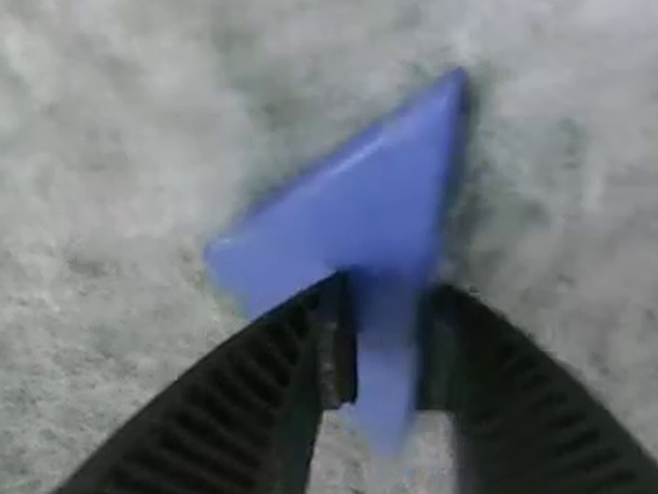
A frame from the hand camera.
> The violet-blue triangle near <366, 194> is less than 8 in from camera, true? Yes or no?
yes
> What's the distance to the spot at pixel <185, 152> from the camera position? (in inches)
4.8 in
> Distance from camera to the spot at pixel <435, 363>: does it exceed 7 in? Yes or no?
no
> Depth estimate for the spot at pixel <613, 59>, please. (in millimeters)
95 mm
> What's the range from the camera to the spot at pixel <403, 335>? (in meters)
0.124 m
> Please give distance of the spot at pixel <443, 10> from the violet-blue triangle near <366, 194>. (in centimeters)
2.8 cm
